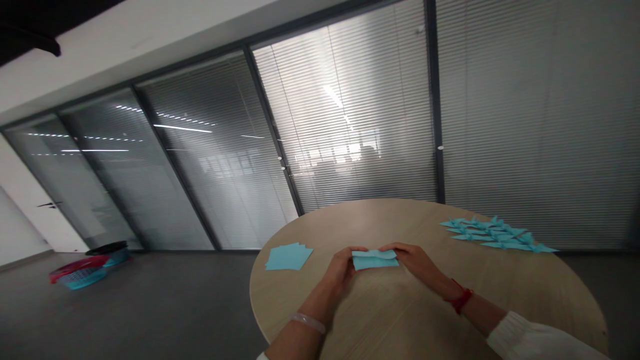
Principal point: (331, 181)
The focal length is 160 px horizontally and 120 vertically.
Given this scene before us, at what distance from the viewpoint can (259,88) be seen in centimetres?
111.8

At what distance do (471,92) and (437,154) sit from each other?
46.9 centimetres

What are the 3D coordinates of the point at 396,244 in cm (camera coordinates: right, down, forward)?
(15.6, 20.1, 38.2)

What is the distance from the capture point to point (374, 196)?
4.105 ft

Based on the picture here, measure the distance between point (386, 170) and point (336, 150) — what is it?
1.366 feet

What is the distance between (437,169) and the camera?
1.098m

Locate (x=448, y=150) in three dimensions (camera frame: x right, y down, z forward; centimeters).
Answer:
(74.4, -25.9, 101.8)

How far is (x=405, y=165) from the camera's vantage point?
1.112 m

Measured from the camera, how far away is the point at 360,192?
133.7 cm

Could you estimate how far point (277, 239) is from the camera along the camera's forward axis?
660mm

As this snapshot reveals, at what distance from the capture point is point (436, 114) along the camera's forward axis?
97.7cm

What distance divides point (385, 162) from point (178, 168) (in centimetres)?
198.5

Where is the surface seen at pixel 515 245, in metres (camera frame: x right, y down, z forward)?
(0.498, 0.234, 0.432)

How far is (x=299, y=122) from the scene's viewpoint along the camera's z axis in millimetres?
1166

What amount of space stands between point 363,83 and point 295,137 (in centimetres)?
64.2

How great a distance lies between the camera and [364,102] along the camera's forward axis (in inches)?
40.54
